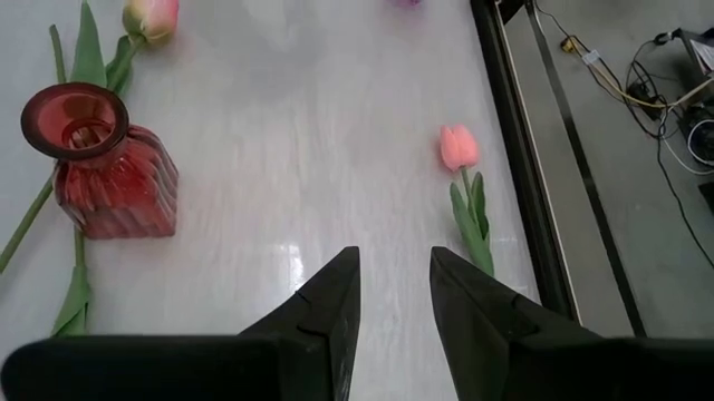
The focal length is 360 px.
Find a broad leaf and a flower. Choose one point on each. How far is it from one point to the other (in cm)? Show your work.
Broad leaf: pixel (87, 70), depth ≈ 25.3 cm
Flower: pixel (460, 155), depth ≈ 33.2 cm
Difference in the image plane ≈ 29.0 cm
Depth difference = 33.2 − 25.3 = 7.9 cm
Total distance = √(difference in the image plane² + depth difference²) = √(29.0² + 7.9²) = 30.1 cm
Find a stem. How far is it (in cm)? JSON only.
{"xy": [140, 40], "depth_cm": 28.1}
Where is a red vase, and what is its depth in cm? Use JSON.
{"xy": [115, 170], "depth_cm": 18.2}
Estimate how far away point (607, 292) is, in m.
1.56
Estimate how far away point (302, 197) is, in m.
0.29
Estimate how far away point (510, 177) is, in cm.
37.9
